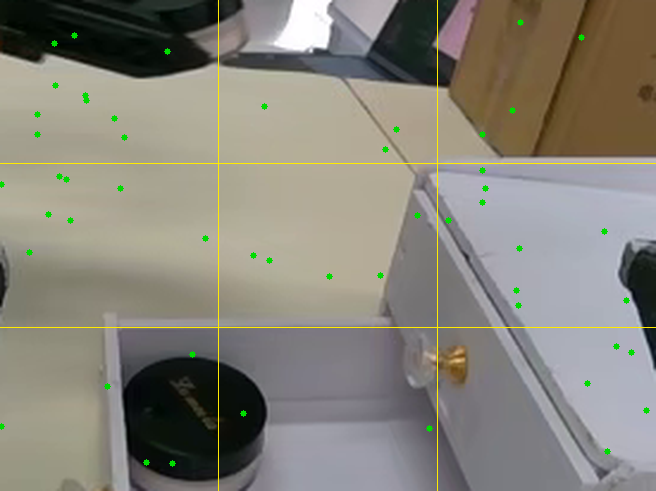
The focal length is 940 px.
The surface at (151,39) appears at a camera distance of 36 cm.
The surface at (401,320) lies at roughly 37 cm from the camera.
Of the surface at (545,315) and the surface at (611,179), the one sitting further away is the surface at (611,179).
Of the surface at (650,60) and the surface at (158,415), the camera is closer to the surface at (158,415).
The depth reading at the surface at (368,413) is 40 cm.
